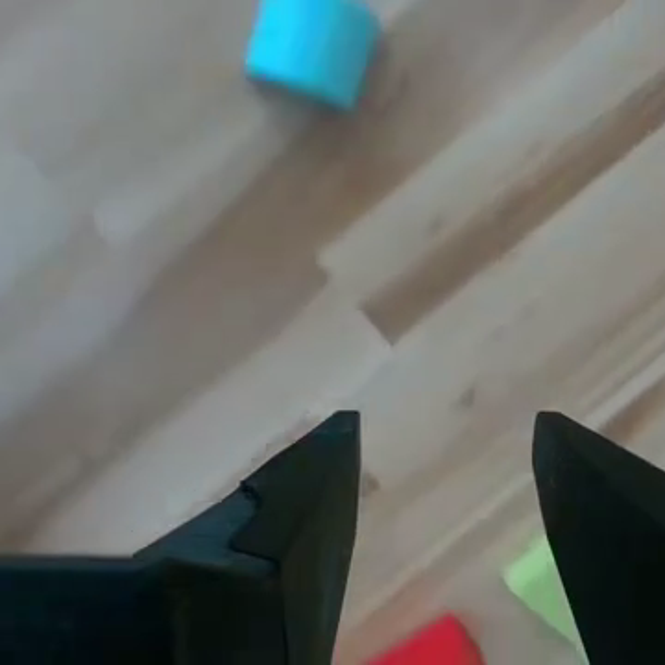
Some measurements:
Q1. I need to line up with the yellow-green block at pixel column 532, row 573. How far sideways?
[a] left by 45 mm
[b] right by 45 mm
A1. b

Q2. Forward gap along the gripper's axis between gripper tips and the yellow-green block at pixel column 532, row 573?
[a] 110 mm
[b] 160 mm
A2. a

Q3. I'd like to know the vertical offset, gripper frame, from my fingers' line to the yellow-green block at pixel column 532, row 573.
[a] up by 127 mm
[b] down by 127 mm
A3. b

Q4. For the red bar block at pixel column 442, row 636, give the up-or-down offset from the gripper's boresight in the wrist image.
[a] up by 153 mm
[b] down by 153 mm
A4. b

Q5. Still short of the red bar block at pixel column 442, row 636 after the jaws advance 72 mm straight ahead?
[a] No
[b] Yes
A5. b

